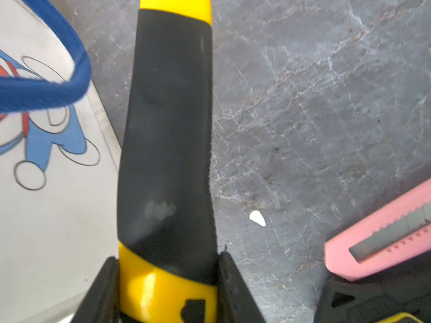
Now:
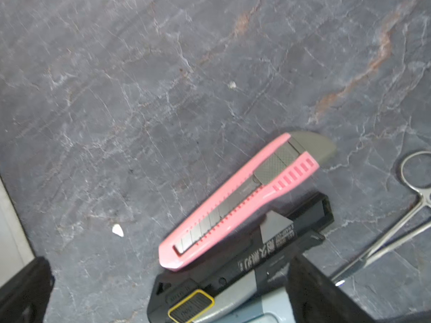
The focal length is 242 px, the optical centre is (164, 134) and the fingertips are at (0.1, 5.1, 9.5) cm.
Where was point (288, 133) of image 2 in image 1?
out of view
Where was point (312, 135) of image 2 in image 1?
out of view
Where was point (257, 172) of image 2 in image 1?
out of view
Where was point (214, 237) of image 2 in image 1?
[418, 245]
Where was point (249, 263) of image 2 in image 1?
out of view
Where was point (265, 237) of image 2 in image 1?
out of view
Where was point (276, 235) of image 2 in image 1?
out of view
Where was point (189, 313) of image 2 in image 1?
out of view
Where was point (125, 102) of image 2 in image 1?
[267, 68]
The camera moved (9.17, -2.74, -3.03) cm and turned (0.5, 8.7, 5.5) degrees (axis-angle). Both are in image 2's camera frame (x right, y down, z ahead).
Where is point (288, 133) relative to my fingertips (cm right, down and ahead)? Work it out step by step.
In image 1: out of view, so can't triangulate
Depth ≈ 19.0 cm
Right of the camera = (x - centre x) × depth / focal length = (288 - 164) × 19.0 / 242 = 9.7 cm
Down from the camera = (y - centre y) × depth / focal length = (133 - 134) × 19.0 / 242 = -0.1 cm
Offset = (right, down, depth) - fingertips = (9.7, -0.1, 19.0) - (0.1, 5.1, 9.5) = (9.6, -5.2, 9.5) cm
Would closing now pinch that exact spot? no
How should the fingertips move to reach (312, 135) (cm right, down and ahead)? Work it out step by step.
In image 1: out of view, so can't triangulate
Depth ≈ 18.6 cm
Right of the camera = (x - centre x) × depth / focal length = (312 - 164) × 18.6 / 242 = 11.4 cm
Down from the camera = (y - centre y) × depth / focal length = (135 - 134) × 18.6 / 242 = 0.1 cm
Offset = (right, down, depth) - fingertips = (11.4, 0.1, 18.6) - (0.1, 5.1, 9.5) = (11.3, -5.0, 9.1) cm
Would closing now pinch that exact spot? no
